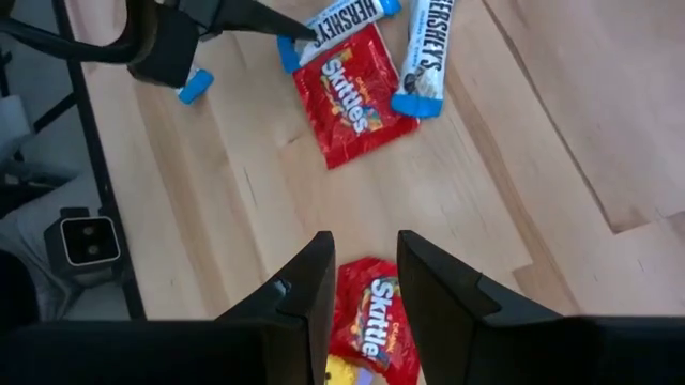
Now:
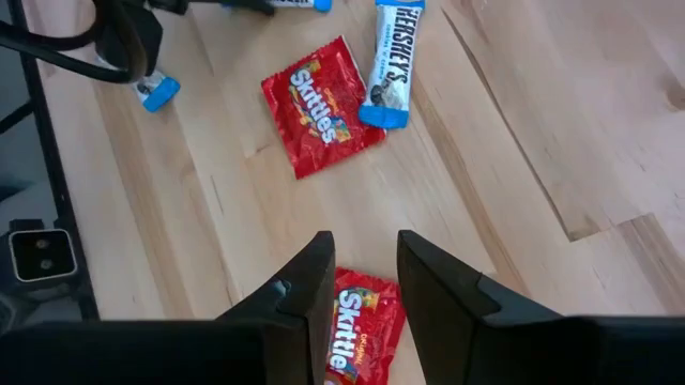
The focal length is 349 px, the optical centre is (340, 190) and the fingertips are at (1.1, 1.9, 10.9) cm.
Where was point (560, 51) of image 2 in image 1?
[606, 32]
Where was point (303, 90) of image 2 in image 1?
[334, 79]
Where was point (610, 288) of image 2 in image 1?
[656, 280]
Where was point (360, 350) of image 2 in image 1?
[392, 338]
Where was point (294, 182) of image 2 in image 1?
[326, 172]
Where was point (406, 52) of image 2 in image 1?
[440, 39]
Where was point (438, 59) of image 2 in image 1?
[473, 45]
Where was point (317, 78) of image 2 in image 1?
[349, 67]
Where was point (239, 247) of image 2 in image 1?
[271, 236]
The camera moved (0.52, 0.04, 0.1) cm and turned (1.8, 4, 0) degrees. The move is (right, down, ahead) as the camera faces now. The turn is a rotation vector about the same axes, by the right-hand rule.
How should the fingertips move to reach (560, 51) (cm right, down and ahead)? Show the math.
In image 1: (606, 32)
Lens distortion: small
Corrected for the turn = (606, 32) rotated by (-1.8, -4, 0) degrees = (566, 52)
Disparity in x = 566 − 560 = 6 px, too small to triangulate
Depth by eye ≈ 20.8 cm
Right of the camera ≈ 13.3 cm
Down from the camera ≈ -8.4 cm
Offset = (right, down, depth) − fingertips = (13.3, -8.4, 20.8) − (1.1, 1.9, 10.9) = (12.2, -10.3, 9.9) cm
Between the fingers? no
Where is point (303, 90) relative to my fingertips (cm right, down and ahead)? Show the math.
In image 1: (334, 79)
Lens distortion: small
Corrected for the turn = (334, 79) rotated by (-1.8, -4, 0) degrees = (310, 91)
Disparity in x = 310 − 303 = 7 px, too small to triangulate
Depth by eye ≈ 25.1 cm
Right of the camera = (x − centre x) × depth / focal length = (303 − 340) × 25.1 / 349 = -2.7 cm
Down from the camera = (y − centre y) × depth / focal length = (90 − 190) × 25.1 / 349 = -7.2 cm
Offset = (right, down, depth) − fingertips = (-2.7, -7.2, 25.1) − (1.1, 1.9, 10.9) = (-3.8, -9.1, 14.2) cm
Between the fingers? no
